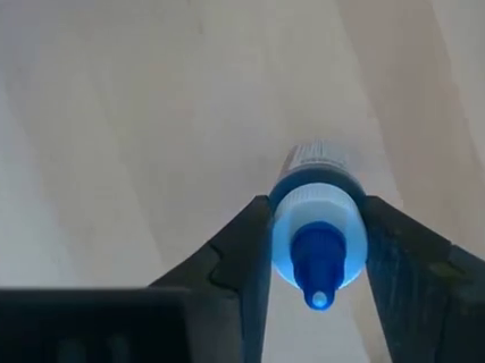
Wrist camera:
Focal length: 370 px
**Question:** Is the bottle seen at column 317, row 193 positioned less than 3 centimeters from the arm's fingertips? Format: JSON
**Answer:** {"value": true}

